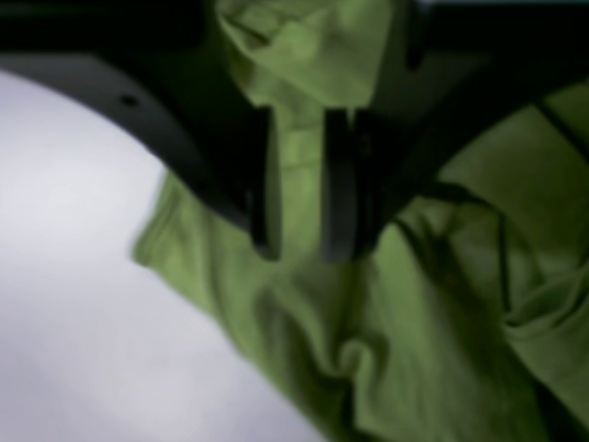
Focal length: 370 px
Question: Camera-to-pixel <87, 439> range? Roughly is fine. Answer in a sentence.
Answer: The camera is separated from pixel <87, 439> by 25 centimetres.

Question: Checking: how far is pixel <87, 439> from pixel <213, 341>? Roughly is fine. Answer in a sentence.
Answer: The actual distance between pixel <87, 439> and pixel <213, 341> is close to 11 centimetres.

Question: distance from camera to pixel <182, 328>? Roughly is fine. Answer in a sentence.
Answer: Pixel <182, 328> has a depth from the camera of 24 centimetres.

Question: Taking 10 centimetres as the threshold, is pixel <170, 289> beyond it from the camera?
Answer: yes

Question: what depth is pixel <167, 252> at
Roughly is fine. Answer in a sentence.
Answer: In camera coordinates, pixel <167, 252> has a depth of 24 centimetres.

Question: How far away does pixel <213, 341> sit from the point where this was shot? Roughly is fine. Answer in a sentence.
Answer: The z-distance from the camera to pixel <213, 341> is 23 centimetres.

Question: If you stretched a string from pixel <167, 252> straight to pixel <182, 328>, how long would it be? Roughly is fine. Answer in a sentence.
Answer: As the crow flies, pixel <167, 252> to pixel <182, 328> is 5 centimetres.

